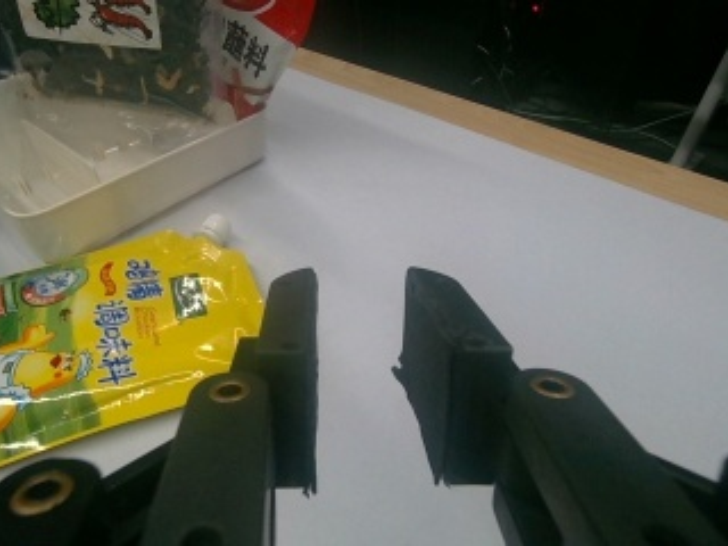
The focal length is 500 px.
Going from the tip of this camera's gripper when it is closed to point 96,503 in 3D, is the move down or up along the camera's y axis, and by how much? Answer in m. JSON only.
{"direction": "down", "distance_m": 0.018}

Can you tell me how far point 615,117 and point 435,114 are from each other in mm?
1539

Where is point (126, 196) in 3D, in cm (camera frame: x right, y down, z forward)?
(-17.3, -5.5, 34.3)

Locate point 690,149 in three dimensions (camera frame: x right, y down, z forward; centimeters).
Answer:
(95.0, -36.3, 153.6)

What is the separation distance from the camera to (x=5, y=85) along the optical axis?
365mm

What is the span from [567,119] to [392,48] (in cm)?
72.0

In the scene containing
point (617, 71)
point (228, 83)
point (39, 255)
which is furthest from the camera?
point (617, 71)

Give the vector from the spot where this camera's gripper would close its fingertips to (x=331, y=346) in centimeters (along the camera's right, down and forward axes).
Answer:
(-1.8, 3.5, 18.0)

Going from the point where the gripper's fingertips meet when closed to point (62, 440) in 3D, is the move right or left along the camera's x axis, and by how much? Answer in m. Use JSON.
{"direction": "left", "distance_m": 0.151}

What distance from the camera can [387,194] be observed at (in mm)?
408

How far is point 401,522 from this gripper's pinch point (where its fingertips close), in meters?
0.151

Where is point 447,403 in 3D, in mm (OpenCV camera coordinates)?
(12, 20, 77)

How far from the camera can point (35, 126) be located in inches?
14.73

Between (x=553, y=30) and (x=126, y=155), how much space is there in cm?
180.9

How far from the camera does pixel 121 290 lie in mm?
297

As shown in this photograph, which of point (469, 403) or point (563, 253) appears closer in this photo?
point (469, 403)

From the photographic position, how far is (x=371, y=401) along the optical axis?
26.6 centimetres

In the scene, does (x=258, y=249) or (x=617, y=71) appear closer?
(x=258, y=249)

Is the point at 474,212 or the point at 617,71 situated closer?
the point at 474,212

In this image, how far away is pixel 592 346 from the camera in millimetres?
297

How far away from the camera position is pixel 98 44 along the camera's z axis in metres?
0.328

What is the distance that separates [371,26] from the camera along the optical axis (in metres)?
1.551

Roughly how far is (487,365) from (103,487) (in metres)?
0.054

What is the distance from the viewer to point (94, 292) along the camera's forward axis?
292 mm

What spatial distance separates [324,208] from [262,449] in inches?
13.53

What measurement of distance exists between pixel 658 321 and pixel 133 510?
12.75 inches

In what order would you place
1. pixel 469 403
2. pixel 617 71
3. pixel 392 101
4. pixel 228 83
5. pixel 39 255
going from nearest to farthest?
pixel 469 403, pixel 39 255, pixel 228 83, pixel 392 101, pixel 617 71
